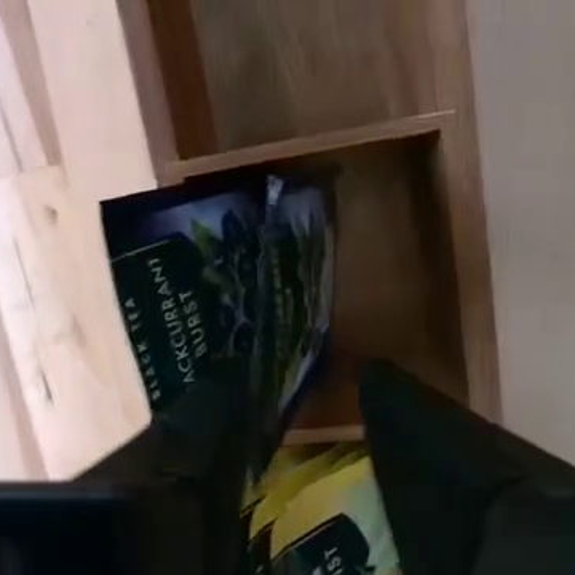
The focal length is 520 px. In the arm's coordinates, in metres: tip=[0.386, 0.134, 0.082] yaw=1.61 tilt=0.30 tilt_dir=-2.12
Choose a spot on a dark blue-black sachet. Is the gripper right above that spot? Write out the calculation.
Dark blue-black sachet: pixel (218, 304)
Spot straight below the gripper: (350, 311)
Gap right in the image ≈ -0.023 m
Gap up in the image ≈ 0.015 m
Image right, in the arm's axes = (cos(yaw), sin(yaw)) = (cos(1.61), sin(1.61)) = (-0.039, 0.999)
Image up, in the arm's axes = (-sin(yaw), cos(yaw)) = (-0.999, -0.039)
Move = gap right × image right + gap up × image up = -0.023 × (-0.039, 0.999) + 0.015 × (-0.999, -0.039) = (-0.014, -0.024) m
New position = tip + move = (0.386, 0.134) + (-0.014, -0.024) = (0.372, 0.110) m
Length of the move = √((-0.014)² + (-0.024)²) = 0.028 m
Lined up (within 0.02 m)? 0.028 ≥ 0.02, so no
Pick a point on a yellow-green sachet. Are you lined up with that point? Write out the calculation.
Yellow-green sachet: pixel (304, 519)
Spot straight below the gripper: (350, 311)
Gap right in the image ≈ -0.005 m
Gap up in the image ≈ -0.040 m
Image right, in the arm's axes = (cos(yaw), sin(yaw)) = (cos(1.61), sin(1.61)) = (-0.039, 0.999)
Image up, in the arm's axes = (-sin(yaw), cos(yaw)) = (-0.999, -0.039)
Move = gap right × image right + gap up × image up = -0.005 × (-0.039, 0.999) + (-0.040) × (-0.999, -0.039) = (0.040, -0.003) m
New position = tip + move = (0.386, 0.134) + (0.040, -0.003) = (0.426, 0.131) m
Length of the move = √(0.040² + (-0.003)²) = 0.040 m
Lined up (within 0.02 m)? 0.040 ≥ 0.02, so no
